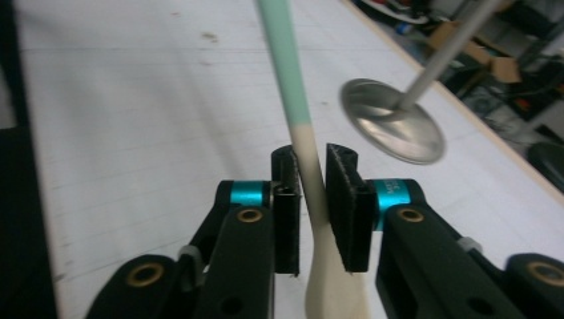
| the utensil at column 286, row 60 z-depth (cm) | 8 |
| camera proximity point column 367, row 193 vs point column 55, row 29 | point column 367, row 193 |
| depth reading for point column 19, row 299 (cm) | 14 |
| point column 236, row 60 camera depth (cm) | 33 |
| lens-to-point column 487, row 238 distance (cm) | 28 |
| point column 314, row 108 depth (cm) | 32 |
